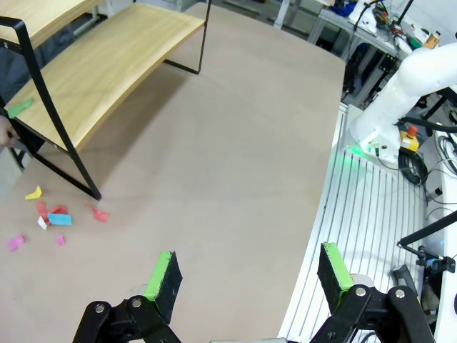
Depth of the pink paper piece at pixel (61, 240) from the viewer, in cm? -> 39 centimeters
